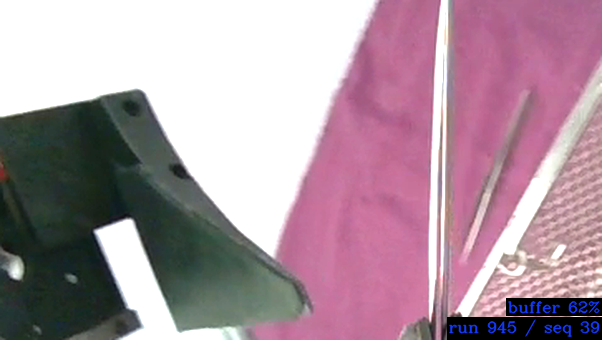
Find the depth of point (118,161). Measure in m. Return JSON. {"estimate_m": 0.30}
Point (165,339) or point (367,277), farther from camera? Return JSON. {"estimate": "point (165,339)"}
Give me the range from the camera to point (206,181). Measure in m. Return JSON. {"estimate_m": 0.78}
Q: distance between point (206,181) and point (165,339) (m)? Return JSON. {"estimate_m": 0.20}
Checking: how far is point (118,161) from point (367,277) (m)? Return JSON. {"estimate_m": 0.35}
